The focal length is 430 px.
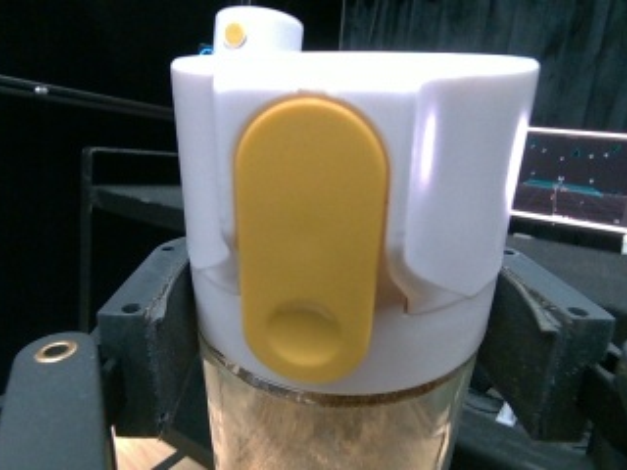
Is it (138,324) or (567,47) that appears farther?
(567,47)

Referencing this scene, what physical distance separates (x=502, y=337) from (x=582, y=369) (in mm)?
15

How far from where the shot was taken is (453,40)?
7.532ft

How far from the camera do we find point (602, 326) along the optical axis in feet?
0.227

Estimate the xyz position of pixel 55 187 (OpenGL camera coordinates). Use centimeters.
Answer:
(-65.2, 12.2, -104.6)

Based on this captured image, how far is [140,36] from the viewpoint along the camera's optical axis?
1185 mm

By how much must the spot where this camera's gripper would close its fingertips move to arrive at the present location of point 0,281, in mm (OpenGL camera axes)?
(-737, -102, -850)

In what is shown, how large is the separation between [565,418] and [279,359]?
51 mm

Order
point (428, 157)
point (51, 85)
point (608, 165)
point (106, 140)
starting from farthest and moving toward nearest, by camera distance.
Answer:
point (608, 165) > point (106, 140) > point (51, 85) > point (428, 157)

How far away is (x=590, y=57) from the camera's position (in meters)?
1.979

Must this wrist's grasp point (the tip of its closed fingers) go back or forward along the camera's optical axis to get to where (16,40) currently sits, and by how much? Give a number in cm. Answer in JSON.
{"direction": "forward", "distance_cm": 81.2}

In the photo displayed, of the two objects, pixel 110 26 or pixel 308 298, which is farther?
pixel 110 26

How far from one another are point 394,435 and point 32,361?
6.2 centimetres

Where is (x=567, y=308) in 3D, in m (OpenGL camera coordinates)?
(0.042, -0.012, -0.073)

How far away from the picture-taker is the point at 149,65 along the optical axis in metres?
1.225

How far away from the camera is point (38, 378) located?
0.061 meters

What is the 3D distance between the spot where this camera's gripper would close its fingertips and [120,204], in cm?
25.0

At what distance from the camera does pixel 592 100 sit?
1971 mm

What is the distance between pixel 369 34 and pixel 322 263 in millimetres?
2780

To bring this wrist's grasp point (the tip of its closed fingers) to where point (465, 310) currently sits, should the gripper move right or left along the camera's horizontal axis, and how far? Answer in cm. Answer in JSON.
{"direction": "right", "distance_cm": 2.1}

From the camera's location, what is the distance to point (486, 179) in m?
0.063

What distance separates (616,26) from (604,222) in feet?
2.936

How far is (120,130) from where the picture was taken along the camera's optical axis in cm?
118.3

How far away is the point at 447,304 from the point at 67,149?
1.207 meters

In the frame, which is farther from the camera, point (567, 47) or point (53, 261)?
point (567, 47)

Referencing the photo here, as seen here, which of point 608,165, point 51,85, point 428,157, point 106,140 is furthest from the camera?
point 608,165

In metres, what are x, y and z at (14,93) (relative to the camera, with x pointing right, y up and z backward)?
(-0.680, 0.324, -0.935)
